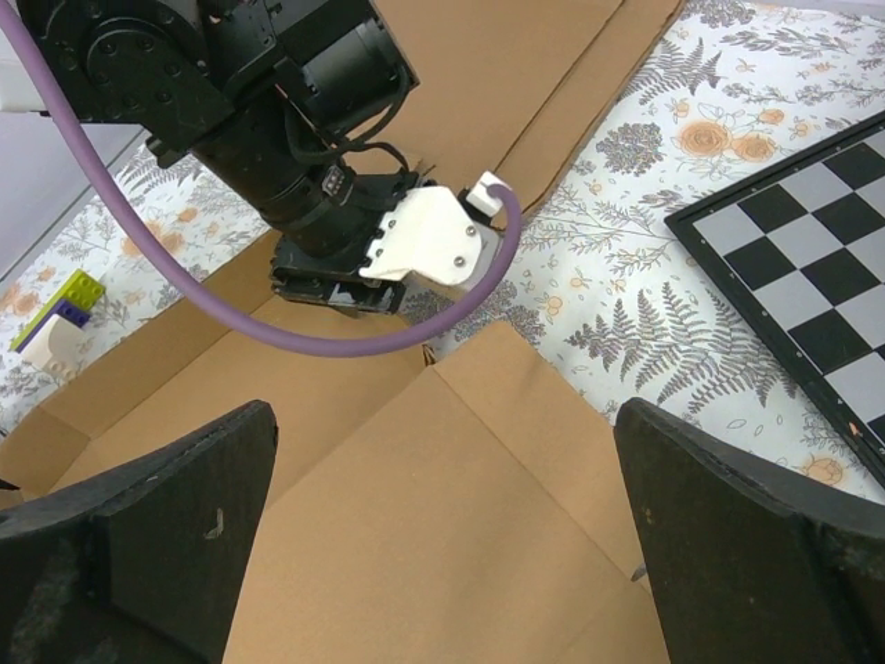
**Relative to where the hand is now, is the checkered board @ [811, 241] left or right? Reply in plain English.**
Hmm, right.

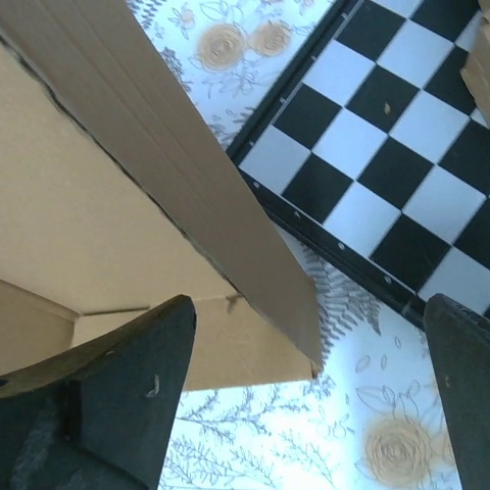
**Relative to where the hand is now, is the checkered board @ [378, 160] left or right? Reply in plain English.**
Hmm, right.

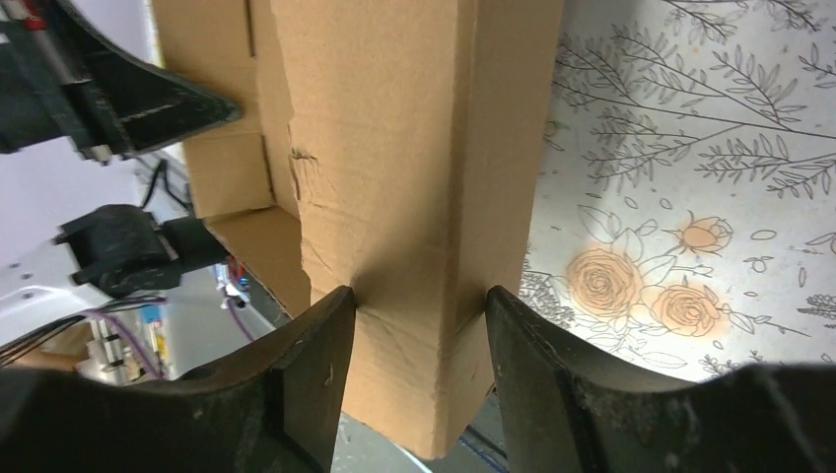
**Relative to where the hand is now, is the box @ [364, 184] left or right? Reply in plain English.**
Hmm, left.

